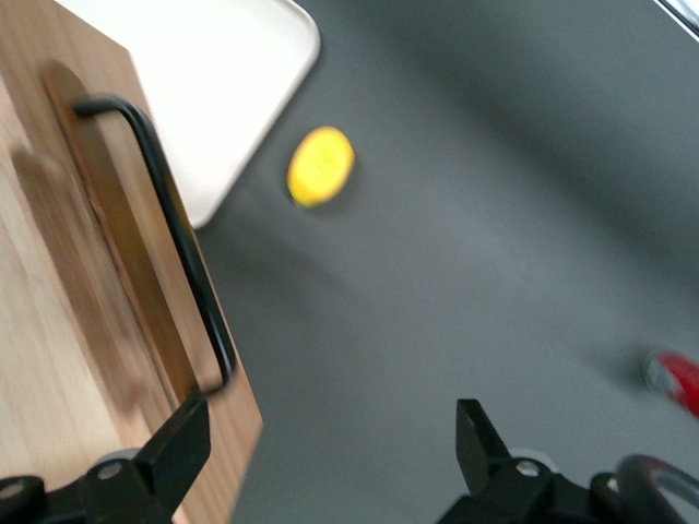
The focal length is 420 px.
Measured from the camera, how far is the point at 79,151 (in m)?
0.171

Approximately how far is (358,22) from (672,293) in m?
0.477

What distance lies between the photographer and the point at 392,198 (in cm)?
47.6

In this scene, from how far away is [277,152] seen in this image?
46.5 centimetres

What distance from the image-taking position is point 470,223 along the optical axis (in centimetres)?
48.1

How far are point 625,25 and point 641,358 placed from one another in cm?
38.2

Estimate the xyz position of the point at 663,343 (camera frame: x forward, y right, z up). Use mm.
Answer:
(509, 378, -99)

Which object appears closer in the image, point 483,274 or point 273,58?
point 273,58

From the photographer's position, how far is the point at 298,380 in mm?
519

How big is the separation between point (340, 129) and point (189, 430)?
0.391m

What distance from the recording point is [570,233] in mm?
483

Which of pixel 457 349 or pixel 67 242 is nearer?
pixel 67 242

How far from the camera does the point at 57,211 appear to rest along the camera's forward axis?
0.505 ft

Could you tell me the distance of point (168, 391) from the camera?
0.185 meters

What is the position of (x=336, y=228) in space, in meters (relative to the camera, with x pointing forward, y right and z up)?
(0.482, -0.020, 0.039)

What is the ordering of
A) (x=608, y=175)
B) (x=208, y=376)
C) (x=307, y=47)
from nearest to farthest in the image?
(x=208, y=376), (x=307, y=47), (x=608, y=175)

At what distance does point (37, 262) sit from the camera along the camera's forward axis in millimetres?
145

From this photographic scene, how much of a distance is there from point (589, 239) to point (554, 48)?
214 mm

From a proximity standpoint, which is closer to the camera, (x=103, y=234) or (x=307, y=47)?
(x=103, y=234)

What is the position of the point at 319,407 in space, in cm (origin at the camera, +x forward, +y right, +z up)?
(52.6, -4.4, -18.2)

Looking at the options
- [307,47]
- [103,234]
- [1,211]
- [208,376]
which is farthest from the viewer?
[307,47]

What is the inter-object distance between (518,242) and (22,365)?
459 mm
